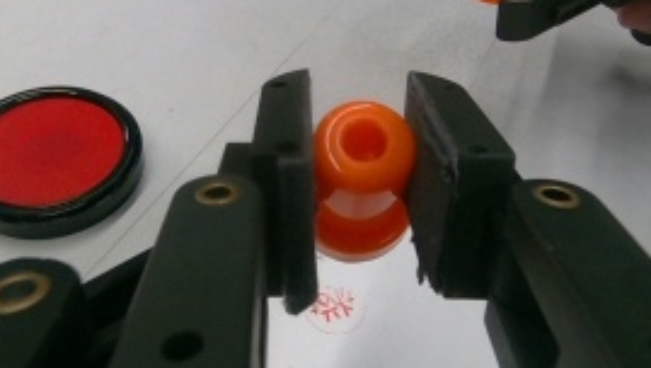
From this vantage point, how far off is the surface at 347,347? Tell me briefly.
Depth: 7.3 inches.
What distance is the surface at 243,136 from the camera at? Tell me briefly.
Looks like 9.3 inches.
what depth is the surface at 52,64 at
Tell me briefly.
The camera is 9.7 inches from the surface at 52,64.
How far is the surface at 20,253 from me, looking through this camera? Tell me briefly.
I'd say 7.4 inches.
Which has more distance from the camera: the surface at 371,134 or the surface at 332,1? Tell me briefly.
the surface at 332,1
How far is the surface at 371,134 located from the surface at 332,1? Tell me briefly.
Approximately 9.3 inches.
Tell me if the surface at 565,30 is nearer to the camera than 6 inches. Answer yes or no.
no
